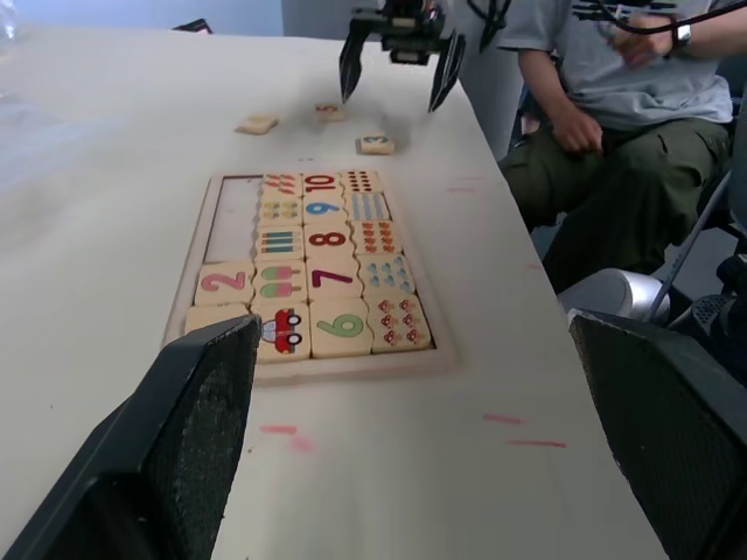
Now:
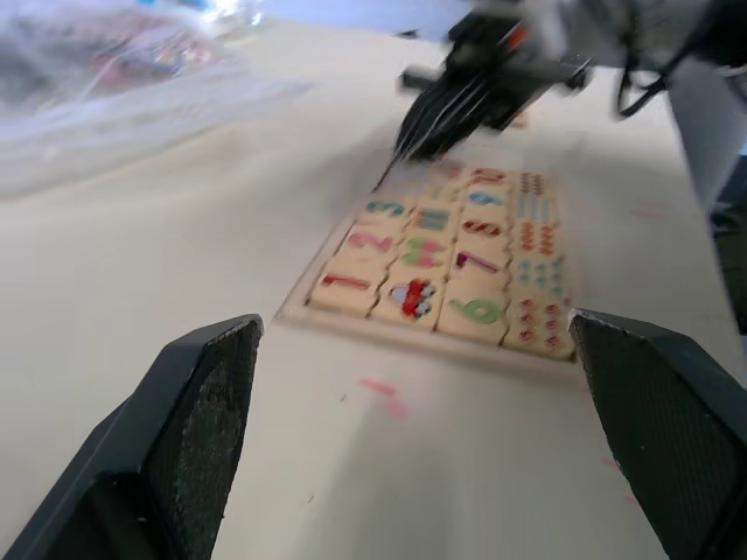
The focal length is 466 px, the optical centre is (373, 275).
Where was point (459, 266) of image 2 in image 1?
[316, 285]
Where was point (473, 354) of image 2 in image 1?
[351, 368]
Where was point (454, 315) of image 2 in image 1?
[325, 336]
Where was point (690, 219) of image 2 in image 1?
[494, 186]
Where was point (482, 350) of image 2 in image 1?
[357, 363]
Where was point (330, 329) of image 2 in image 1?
hidden
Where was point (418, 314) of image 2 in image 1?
[292, 345]
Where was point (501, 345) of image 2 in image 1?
[372, 353]
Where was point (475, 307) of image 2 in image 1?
[341, 322]
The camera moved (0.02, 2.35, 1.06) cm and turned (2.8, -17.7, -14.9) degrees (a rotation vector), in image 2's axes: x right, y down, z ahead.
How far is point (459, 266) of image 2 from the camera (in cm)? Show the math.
In image 1: (316, 285)
Lens distortion: small
Corrected for the turn = (316, 285) rotated by (-2.8, 17.7, 14.9) degrees = (456, 312)
Parallax in y = 312 - 266 = 46 px
Pixels from centre = 312 - 275 = 37 px
Depth = (focal length * move down - pixels from centre * move ahead) / parallax = (466 * 2.35 - 37 * 1.06) / 46 = (1095.1 - 39.22) / 46 = 1055.88 / 46 = 23.0 cm
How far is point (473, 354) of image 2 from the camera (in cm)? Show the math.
In image 1: (351, 368)
Lens distortion: small
Corrected for the turn = (351, 368) rotated by (-2.8, 17.7, 14.9) degrees = (469, 405)
Parallax in y = 405 - 354 = 51 px
Pixels from centre = 405 - 275 = 130 px
Depth = (focal length * move down - pixels from centre * move ahead) / parallax = (466 * 2.35 - 130 * 1.06) / 51 = (1095.1 - 137.8) / 51 = 957.3 / 51 = 18.8 cm
